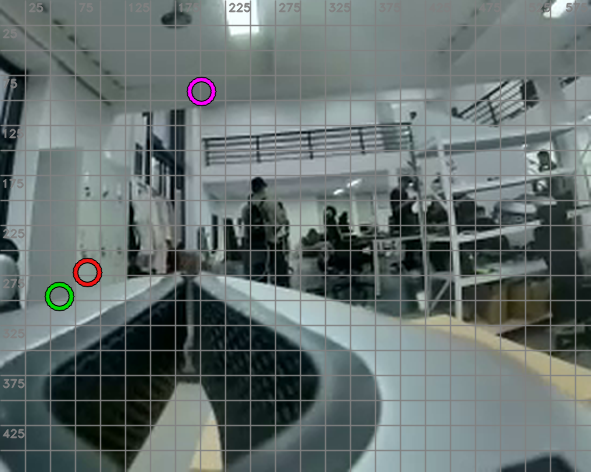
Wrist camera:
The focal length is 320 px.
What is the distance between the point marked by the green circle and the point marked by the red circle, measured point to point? I'd say 25 cm.
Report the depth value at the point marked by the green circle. 189 cm, roughly.
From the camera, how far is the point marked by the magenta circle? It's 306 cm away.
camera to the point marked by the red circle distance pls It's about 205 cm away.
